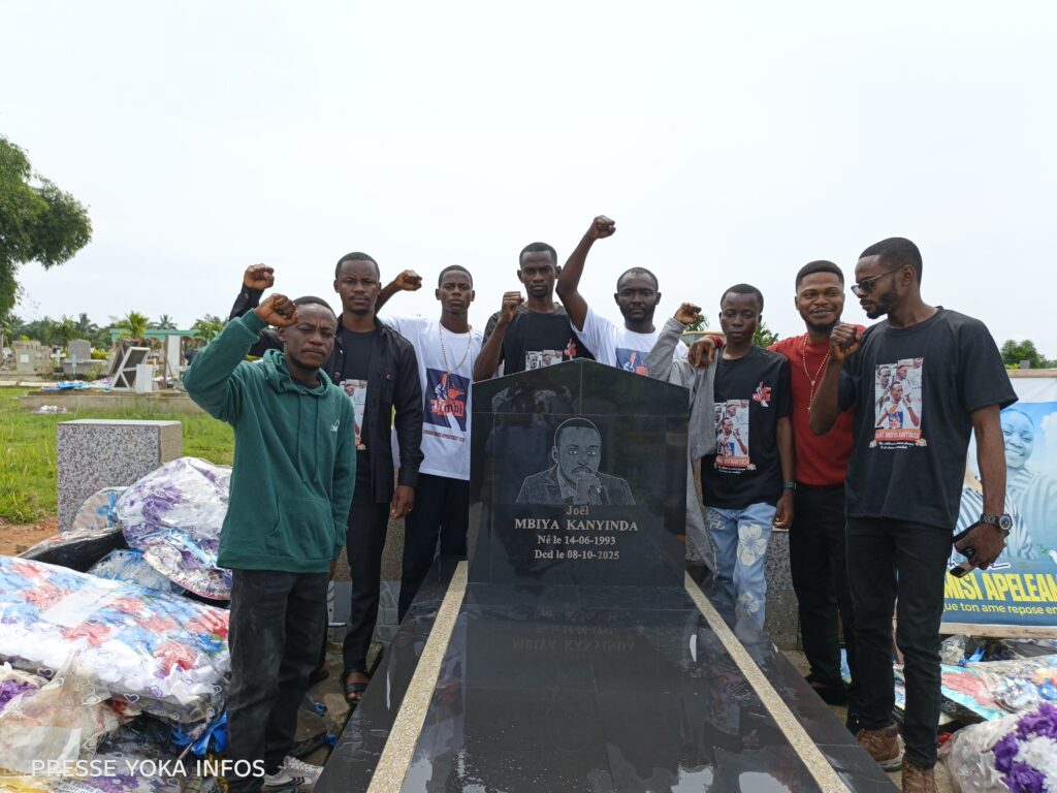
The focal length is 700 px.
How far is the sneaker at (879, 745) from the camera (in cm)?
226.0
